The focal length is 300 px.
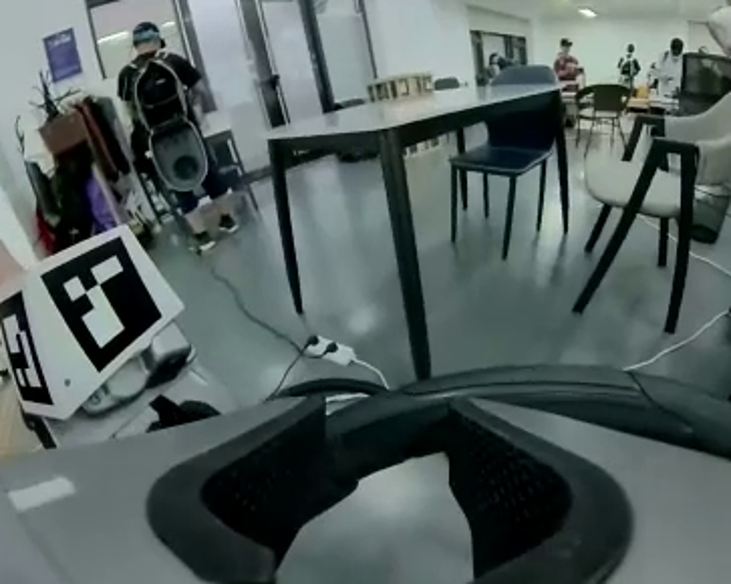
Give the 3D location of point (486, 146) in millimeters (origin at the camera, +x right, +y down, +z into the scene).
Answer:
(635, -759, 1411)

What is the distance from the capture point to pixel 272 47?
3.11m

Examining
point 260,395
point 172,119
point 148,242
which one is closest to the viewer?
point 260,395

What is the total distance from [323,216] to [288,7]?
333.8 cm

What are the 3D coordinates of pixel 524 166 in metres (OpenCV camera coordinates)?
(0.660, -0.511, 1.095)

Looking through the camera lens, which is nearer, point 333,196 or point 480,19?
point 333,196

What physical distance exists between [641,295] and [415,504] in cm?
110.3

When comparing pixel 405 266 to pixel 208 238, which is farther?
pixel 208 238

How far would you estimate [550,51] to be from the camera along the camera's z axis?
13.166 ft

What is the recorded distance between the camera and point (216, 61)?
2.82 m

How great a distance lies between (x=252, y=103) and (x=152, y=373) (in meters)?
4.12

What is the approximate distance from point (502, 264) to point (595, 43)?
5.59m

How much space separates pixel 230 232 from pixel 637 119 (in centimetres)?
266.7

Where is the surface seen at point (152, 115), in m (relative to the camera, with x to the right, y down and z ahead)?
(-1.337, -1.034, 1.483)

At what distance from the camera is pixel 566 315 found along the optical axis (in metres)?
0.98

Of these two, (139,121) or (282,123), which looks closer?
(139,121)

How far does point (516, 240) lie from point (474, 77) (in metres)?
5.07

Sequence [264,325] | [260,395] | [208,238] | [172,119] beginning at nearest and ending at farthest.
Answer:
[260,395]
[264,325]
[172,119]
[208,238]

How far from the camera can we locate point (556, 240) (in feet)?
4.41

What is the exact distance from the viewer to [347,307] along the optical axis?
1.31 metres

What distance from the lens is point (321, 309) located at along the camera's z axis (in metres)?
1.33

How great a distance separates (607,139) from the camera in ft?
8.48

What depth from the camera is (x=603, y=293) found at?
1008 mm
